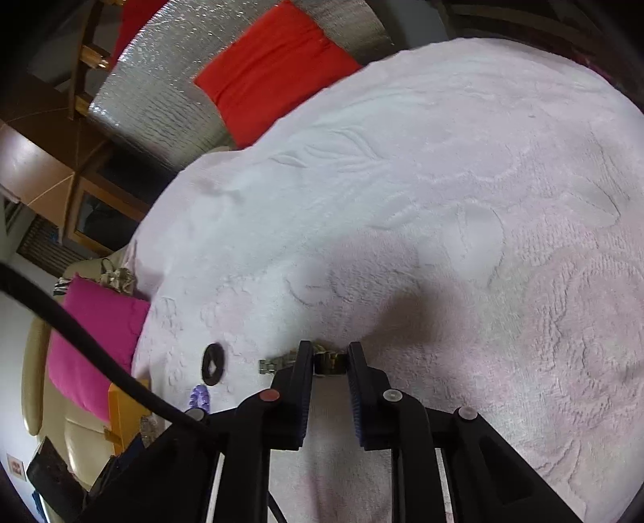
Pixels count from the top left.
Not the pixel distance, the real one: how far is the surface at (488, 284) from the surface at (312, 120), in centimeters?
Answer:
The vector from the surface at (488, 284) to the surface at (312, 120) has a length of 34.7 cm.
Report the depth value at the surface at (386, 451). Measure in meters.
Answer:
The distance from the camera to the surface at (386, 451) is 0.112 m.
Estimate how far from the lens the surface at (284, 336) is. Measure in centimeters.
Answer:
The surface at (284, 336) is at a depth of 18.5 cm.
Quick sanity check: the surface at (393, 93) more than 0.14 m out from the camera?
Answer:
Yes.
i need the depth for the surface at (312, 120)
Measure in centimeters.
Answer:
The estimated depth of the surface at (312, 120) from the camera is 32.6 cm.
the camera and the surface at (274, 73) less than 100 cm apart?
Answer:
Yes.
